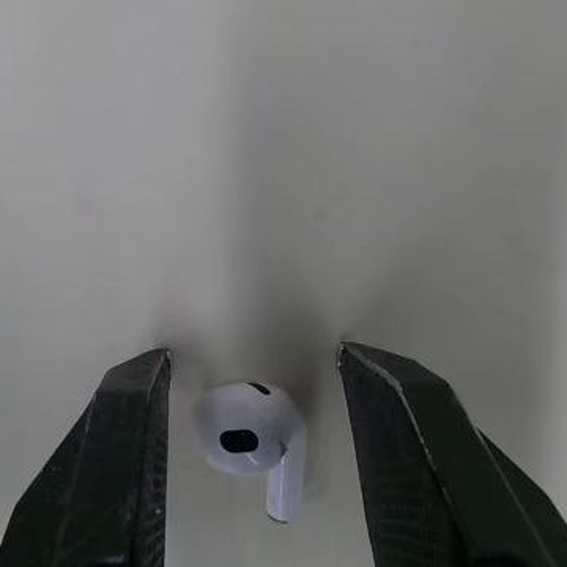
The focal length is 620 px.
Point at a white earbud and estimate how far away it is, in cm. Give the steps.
Location: (248, 421)
Edges: (208, 392), (302, 476)
Apparent span = √((302 − 208)² + (476 − 392)²) = 126 px
Actual span ≈ 2.3 cm
Depth = focal length × actual span ÷ apparent span = 620 × 2.3 ÷ 126 = 11.3 cm
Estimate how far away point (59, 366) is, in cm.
10.7
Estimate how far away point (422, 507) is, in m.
0.067
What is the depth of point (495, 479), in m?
0.064
